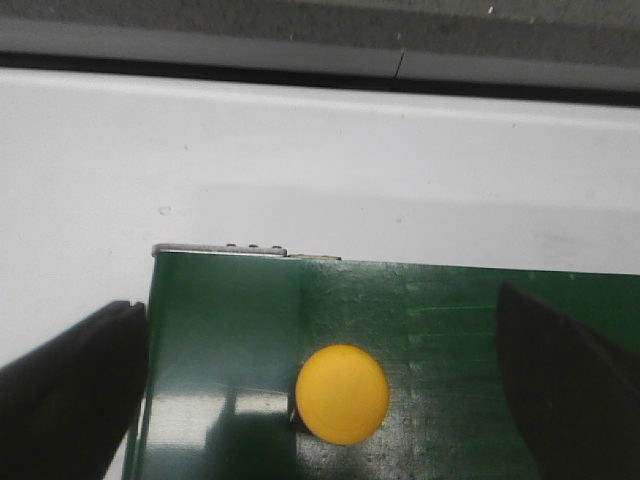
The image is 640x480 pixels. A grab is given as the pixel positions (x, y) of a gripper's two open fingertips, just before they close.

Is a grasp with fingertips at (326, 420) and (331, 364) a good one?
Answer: No

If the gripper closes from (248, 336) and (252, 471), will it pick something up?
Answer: No

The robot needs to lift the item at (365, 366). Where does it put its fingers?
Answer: [[317, 328], [358, 464]]

